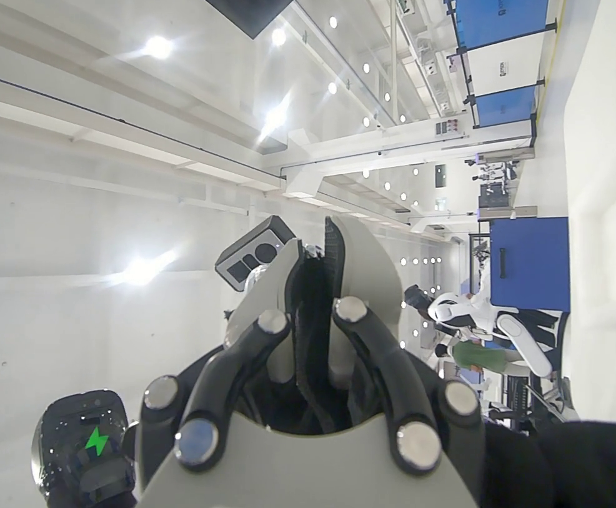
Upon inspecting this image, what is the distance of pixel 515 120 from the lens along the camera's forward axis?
434.0 cm

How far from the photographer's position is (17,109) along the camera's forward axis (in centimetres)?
201.1

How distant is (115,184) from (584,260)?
3.52 m

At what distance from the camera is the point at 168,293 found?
3447mm

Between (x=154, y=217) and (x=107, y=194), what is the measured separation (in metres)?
0.54

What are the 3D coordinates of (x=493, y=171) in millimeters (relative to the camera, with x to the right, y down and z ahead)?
(3547, -1558, 5562)

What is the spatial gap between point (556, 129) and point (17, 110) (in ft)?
17.16

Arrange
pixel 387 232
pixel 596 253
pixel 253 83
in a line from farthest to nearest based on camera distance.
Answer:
pixel 387 232
pixel 253 83
pixel 596 253

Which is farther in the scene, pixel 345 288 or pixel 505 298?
pixel 505 298

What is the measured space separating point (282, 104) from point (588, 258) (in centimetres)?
474.6

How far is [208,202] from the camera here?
376.7cm

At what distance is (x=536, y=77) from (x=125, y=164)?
4.98 meters

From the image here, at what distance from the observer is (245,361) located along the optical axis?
0.08 meters

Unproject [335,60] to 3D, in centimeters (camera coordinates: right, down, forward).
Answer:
(51.8, -329.6, 490.2)

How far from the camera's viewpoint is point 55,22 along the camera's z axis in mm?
2258

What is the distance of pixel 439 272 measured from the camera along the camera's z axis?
7.18 meters

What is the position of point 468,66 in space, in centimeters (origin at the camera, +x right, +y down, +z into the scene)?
(208.5, -240.6, 367.7)

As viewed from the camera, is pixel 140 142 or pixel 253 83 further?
pixel 253 83

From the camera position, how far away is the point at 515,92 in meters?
3.85

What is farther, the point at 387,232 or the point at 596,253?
the point at 387,232

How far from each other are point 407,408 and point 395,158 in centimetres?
494.4

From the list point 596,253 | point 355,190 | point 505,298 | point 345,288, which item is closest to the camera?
point 345,288

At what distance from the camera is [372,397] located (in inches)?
3.13
